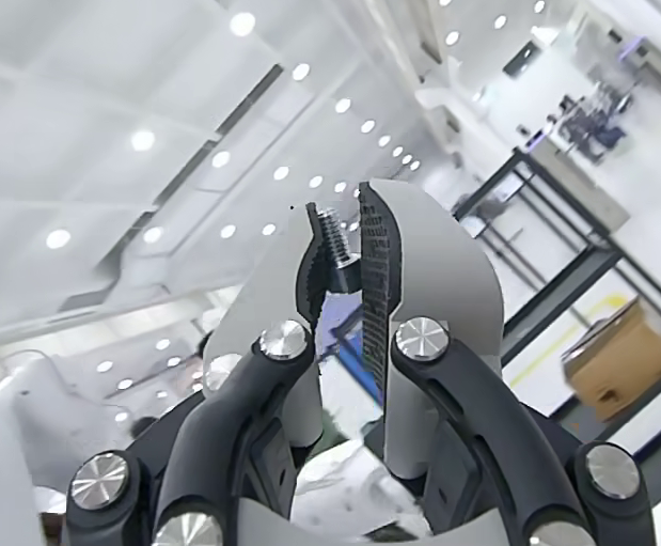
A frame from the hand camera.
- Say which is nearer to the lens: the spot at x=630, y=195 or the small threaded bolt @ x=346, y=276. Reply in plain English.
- That would be the small threaded bolt @ x=346, y=276.
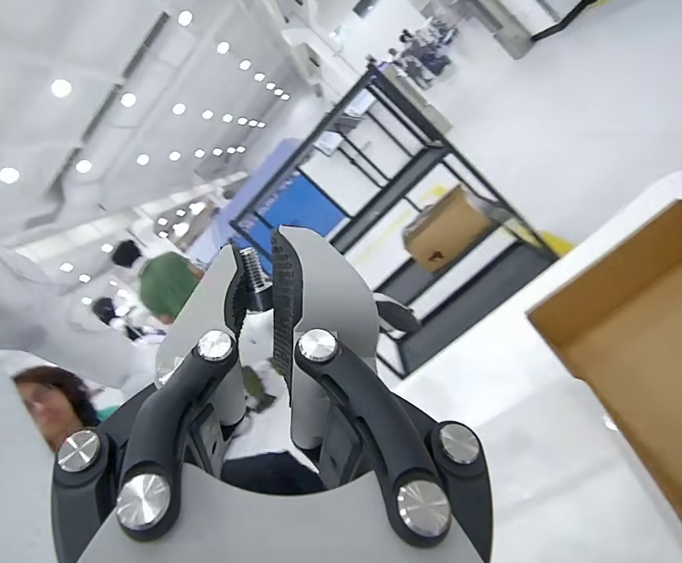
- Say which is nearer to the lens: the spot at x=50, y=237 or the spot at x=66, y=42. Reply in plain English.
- That would be the spot at x=66, y=42.
